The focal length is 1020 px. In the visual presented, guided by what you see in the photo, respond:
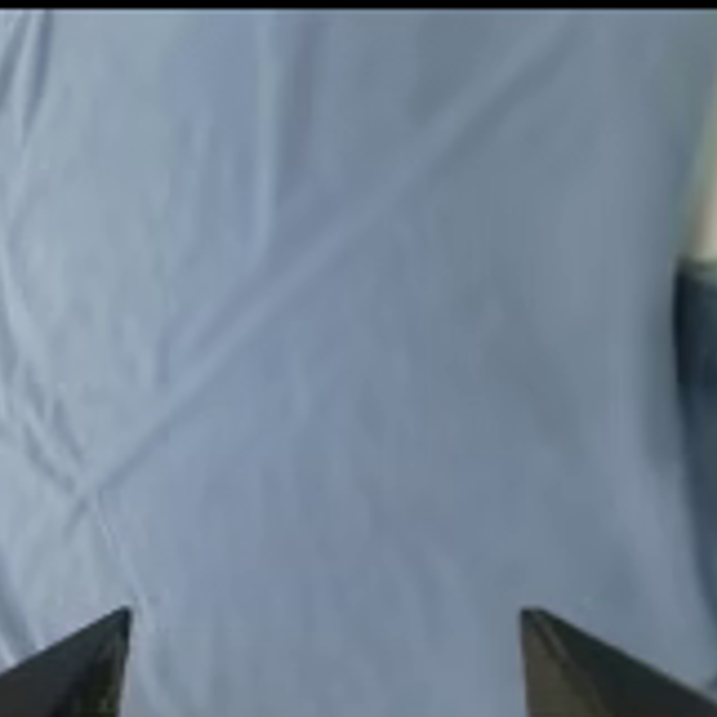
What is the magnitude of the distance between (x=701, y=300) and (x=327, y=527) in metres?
0.154

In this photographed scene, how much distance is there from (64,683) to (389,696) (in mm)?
200

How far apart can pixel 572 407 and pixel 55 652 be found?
0.153m

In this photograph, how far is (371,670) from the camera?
0.337 m

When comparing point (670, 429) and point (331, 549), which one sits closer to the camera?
point (670, 429)

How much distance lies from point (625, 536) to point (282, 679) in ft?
0.540

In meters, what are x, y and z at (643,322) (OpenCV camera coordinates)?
(0.069, -0.008, 0.251)

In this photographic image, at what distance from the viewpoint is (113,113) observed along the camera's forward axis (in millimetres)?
392

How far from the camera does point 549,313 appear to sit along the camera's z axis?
270 mm

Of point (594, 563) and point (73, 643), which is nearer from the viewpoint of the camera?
point (73, 643)

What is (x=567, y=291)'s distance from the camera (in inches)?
10.44

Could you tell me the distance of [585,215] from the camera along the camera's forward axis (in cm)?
25.9

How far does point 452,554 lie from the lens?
0.305 meters

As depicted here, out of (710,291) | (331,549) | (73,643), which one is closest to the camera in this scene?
(73,643)

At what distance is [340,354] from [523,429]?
0.235 ft

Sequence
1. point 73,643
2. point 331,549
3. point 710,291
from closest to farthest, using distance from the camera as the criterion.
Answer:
1. point 73,643
2. point 710,291
3. point 331,549

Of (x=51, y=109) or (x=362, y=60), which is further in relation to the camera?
(x=51, y=109)

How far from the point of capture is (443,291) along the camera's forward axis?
29.4cm

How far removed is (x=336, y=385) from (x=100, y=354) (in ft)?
0.463

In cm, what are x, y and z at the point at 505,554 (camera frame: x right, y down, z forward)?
(4.2, 5.6, 29.0)

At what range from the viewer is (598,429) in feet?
0.866

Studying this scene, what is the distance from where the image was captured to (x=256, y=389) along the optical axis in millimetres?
359

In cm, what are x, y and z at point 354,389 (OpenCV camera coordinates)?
(-0.1, 1.0, 32.4)
